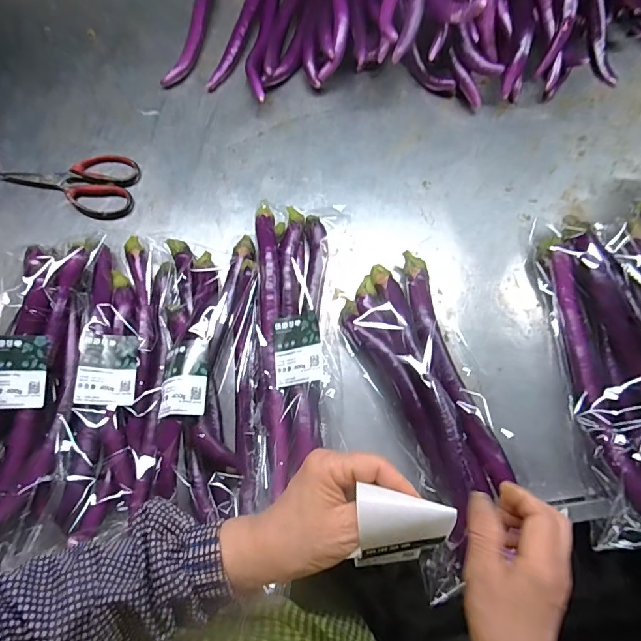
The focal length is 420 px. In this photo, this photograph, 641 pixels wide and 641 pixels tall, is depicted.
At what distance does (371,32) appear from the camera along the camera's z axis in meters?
0.647

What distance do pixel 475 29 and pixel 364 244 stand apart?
359 mm

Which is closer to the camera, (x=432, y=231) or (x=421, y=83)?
(x=432, y=231)

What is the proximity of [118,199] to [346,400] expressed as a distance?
0.425 meters

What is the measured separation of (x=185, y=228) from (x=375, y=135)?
0.315 meters

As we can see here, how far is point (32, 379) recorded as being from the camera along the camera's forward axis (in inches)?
17.85

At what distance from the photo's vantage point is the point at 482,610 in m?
0.299

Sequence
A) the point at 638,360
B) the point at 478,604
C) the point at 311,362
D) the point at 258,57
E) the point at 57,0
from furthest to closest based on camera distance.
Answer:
the point at 57,0 > the point at 258,57 > the point at 638,360 > the point at 311,362 > the point at 478,604

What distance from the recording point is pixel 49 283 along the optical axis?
476 mm

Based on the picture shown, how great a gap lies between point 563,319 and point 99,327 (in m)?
0.580

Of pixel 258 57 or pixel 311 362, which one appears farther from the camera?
pixel 258 57

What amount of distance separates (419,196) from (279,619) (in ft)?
1.813

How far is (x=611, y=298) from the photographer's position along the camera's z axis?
53.4 cm

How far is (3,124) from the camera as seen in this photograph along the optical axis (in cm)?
62.0

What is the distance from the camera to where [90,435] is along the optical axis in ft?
1.446

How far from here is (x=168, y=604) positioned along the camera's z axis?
0.813 ft

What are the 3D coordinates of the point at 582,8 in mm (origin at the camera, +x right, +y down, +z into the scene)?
(362, -431, 612)

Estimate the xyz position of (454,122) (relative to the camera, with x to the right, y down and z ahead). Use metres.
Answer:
(0.204, -0.302, 0.661)

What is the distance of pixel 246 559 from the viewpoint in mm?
268

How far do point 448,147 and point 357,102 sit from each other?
0.511ft

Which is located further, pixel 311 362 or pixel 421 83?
pixel 421 83

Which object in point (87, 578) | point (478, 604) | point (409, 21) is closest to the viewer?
point (87, 578)

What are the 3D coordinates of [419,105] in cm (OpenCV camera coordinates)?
(15.1, -32.9, 66.4)
